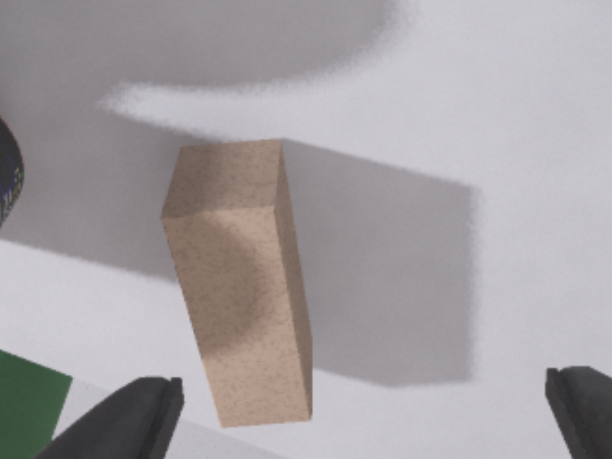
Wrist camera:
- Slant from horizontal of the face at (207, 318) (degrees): 0
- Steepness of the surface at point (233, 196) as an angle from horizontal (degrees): 90
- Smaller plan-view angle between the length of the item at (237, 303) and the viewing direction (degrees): 8
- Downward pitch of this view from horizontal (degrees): 54
